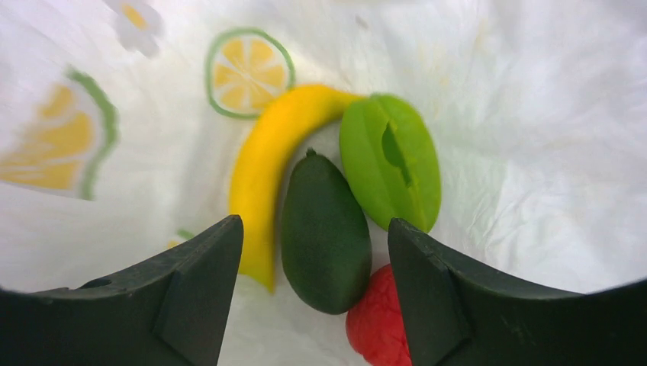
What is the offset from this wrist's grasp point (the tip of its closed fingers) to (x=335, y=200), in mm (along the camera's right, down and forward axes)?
(12, -7, 63)

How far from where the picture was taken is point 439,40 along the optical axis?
0.242 meters

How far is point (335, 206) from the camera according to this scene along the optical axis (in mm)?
211

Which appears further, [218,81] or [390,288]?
[218,81]

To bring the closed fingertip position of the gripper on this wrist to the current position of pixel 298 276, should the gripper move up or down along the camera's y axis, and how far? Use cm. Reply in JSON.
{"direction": "down", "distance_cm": 4.1}

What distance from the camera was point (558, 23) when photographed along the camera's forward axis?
0.241 m

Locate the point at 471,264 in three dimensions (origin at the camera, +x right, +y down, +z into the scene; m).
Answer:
(0.042, 0.023, 0.092)

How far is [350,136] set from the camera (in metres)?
0.211

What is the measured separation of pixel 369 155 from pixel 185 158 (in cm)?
13.9

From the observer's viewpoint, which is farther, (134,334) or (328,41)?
(328,41)

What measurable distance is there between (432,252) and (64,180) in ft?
0.905

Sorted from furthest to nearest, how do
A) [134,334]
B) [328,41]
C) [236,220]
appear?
[328,41]
[236,220]
[134,334]

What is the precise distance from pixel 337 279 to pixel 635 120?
25.4 centimetres

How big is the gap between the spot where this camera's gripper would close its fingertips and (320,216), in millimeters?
58

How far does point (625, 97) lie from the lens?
245 millimetres

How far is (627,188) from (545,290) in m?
0.263

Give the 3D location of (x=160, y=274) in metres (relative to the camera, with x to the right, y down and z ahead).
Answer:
(-0.040, 0.023, 0.081)

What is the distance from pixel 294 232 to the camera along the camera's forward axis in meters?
0.210

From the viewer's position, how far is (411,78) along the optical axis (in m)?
0.244

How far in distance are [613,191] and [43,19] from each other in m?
0.447

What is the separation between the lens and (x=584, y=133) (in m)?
0.247

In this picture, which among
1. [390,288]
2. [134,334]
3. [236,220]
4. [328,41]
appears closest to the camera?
[134,334]

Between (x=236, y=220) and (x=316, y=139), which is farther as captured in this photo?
(x=316, y=139)

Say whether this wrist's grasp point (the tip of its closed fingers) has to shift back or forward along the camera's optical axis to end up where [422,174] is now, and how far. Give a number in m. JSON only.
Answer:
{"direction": "forward", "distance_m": 0.056}

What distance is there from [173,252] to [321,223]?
4.54 inches

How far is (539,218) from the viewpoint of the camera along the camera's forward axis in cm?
25.1

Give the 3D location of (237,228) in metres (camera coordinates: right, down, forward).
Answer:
(-0.036, 0.020, 0.141)
